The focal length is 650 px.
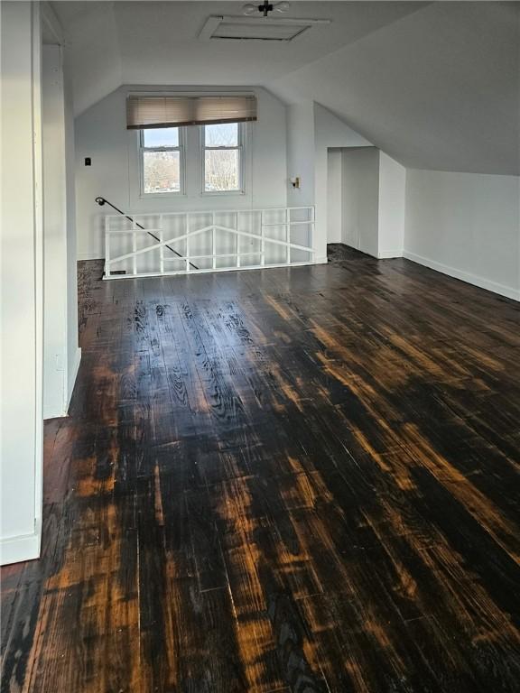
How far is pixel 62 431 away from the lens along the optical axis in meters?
3.69

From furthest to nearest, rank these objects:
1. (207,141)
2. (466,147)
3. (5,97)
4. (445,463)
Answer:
(207,141)
(466,147)
(445,463)
(5,97)

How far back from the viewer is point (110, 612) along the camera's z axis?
221 centimetres

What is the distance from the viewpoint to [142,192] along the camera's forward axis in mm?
9508

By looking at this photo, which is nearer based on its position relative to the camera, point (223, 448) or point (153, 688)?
point (153, 688)

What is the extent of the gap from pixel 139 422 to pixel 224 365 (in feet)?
3.80

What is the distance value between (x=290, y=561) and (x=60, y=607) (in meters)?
0.85

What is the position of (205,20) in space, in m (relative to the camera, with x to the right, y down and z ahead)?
(-0.43, -2.55, 5.05)

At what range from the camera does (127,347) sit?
17.4ft

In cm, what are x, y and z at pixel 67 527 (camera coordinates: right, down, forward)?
(-82, 77, 274)

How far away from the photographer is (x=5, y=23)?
226cm

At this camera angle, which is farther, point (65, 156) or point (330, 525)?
point (65, 156)

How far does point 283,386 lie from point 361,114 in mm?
4435

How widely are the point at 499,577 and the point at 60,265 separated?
2.90 m

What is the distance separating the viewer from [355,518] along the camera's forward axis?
2.78 metres

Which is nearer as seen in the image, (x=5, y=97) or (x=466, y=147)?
(x=5, y=97)

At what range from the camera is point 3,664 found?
1968 millimetres

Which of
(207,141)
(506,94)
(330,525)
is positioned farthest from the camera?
(207,141)

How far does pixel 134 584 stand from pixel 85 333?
369cm

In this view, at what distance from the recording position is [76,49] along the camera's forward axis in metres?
4.49

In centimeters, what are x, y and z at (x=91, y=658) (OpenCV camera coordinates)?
(-52, 97, 200)

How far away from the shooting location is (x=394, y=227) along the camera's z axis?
9148 mm

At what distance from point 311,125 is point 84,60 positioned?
4166 millimetres
